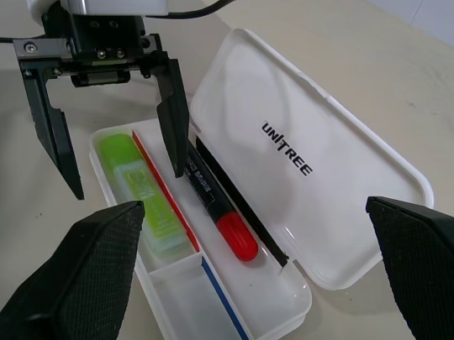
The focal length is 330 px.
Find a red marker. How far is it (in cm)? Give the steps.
Position in the image: (219, 208)
Edges: (206, 210), (227, 196)
Size in pixels = √((227 − 206)² + (210 − 196)²) = 25 px
Real size ≈ 1.9 cm
Depth = focal length × real size / size in pixels = 330 × 1.9 / 25 = 25.1 cm
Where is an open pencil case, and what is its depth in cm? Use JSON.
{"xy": [319, 191], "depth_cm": 21.5}
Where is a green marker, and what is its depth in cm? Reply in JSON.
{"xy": [139, 183], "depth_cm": 25.1}
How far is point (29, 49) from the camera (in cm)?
17.5
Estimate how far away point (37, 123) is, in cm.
18.3
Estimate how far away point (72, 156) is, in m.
0.188
